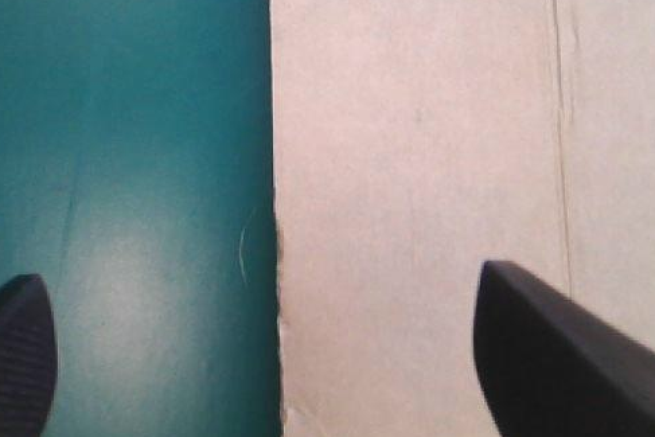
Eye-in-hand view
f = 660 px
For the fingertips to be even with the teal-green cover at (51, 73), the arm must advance 15.7 cm.
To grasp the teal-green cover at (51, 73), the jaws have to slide left.
